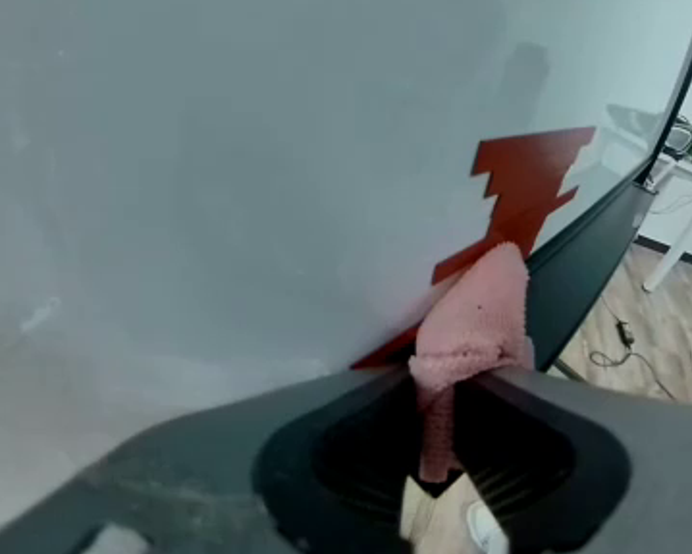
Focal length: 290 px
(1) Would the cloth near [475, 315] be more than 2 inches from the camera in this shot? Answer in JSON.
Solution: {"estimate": true}
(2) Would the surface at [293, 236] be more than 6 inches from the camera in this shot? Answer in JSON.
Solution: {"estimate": false}
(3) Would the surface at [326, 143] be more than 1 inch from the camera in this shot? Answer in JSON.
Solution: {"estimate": true}
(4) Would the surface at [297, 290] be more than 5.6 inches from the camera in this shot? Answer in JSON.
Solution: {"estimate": false}
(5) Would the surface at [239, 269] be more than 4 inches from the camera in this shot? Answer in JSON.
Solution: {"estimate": false}
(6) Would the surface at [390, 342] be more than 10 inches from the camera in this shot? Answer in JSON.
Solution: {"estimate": false}
